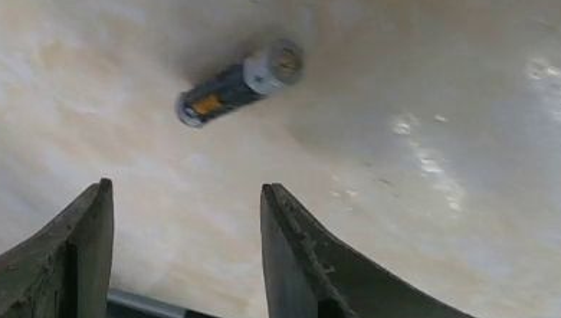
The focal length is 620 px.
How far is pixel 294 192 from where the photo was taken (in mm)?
183

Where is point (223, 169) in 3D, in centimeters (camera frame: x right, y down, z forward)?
(-1.8, 0.3, 19.1)

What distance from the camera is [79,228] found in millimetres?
106

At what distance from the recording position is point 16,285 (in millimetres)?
81

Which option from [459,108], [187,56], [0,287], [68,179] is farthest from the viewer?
[68,179]

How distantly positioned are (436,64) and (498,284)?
0.079m

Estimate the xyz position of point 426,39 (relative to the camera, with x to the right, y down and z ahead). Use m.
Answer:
(0.025, -0.021, 0.113)

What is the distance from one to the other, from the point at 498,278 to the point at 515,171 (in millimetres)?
48

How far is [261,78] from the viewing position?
129 millimetres

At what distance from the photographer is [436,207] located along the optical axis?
0.510ft

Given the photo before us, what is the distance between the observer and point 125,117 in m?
0.195

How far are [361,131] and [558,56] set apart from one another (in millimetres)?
49

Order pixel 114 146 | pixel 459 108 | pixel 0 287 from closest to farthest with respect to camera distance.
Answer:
1. pixel 0 287
2. pixel 459 108
3. pixel 114 146

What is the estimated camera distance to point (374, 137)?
0.471 feet

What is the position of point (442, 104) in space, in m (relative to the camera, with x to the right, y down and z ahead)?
(0.031, -0.011, 0.125)

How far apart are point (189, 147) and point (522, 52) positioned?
0.110 metres

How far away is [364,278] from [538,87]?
4.7 centimetres

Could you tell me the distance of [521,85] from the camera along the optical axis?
0.368ft

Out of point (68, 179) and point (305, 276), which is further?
point (68, 179)

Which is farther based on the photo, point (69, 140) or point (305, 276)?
point (69, 140)

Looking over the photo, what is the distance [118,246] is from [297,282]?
24.8 cm

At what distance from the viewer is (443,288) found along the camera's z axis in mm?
189
